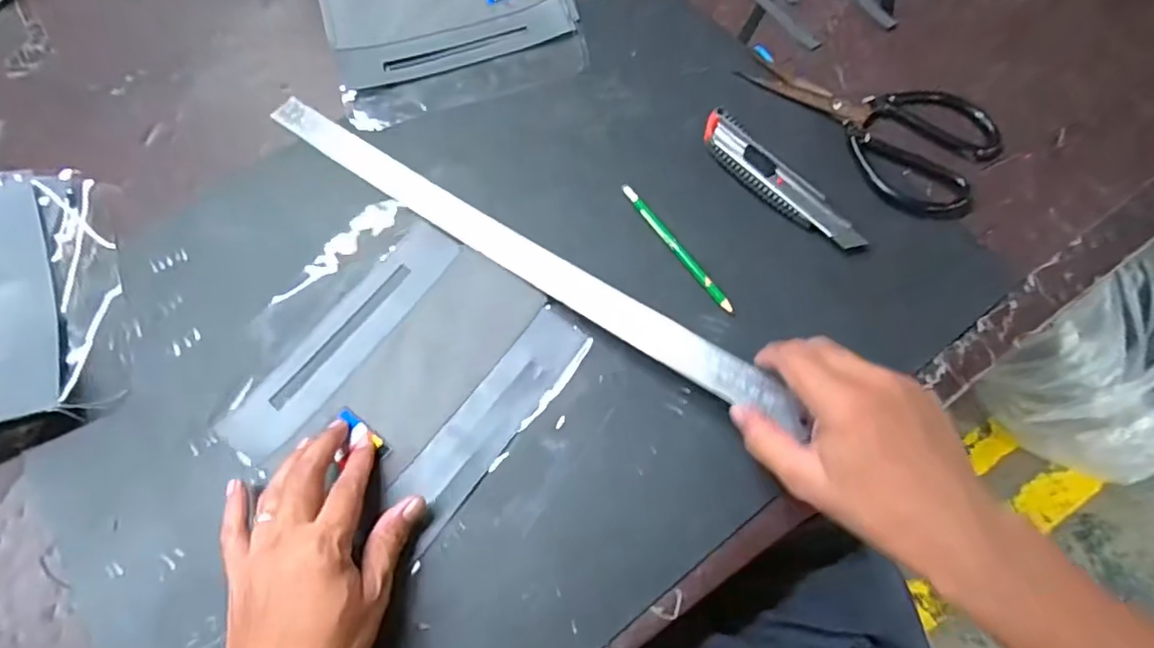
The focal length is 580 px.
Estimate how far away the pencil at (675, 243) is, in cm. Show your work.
Edges: (622, 185), (733, 313)
True span across the view ~ 13.5 cm
Apparent span = sqrt((733 - 622)**2 + (313 - 185)**2) = 169 px
Distance from the camera = focal length * true span / apparent span = 580 * 13.5 / 169 = 46.3 cm
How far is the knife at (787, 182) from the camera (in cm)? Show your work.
Edges: (706, 120), (858, 249)
True span across the view ~ 16.4 cm
Apparent span = sqrt((858 - 706)**2 + (249 - 120)**2) = 199 px
Distance from the camera = focal length * true span / apparent span = 580 * 16.4 / 199 = 47.8 cm
